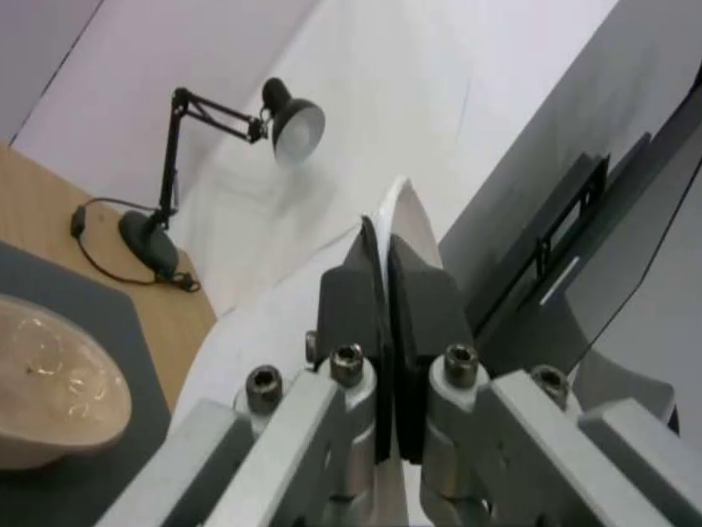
Taking depth into account, what's the distance between the point at (611,2) and the point at (176,286)?
982 millimetres.
What's the depth to the point at (611,2)?
726 millimetres.
Please verify whether the lens is less than 360 millimetres from the point at (624,253).
No.
I'd like to know the distance between the point at (624,253) and the point at (256,241).
825 millimetres.
Need to know if the point at (623,223) is further from the camera than the point at (256,241).
No.
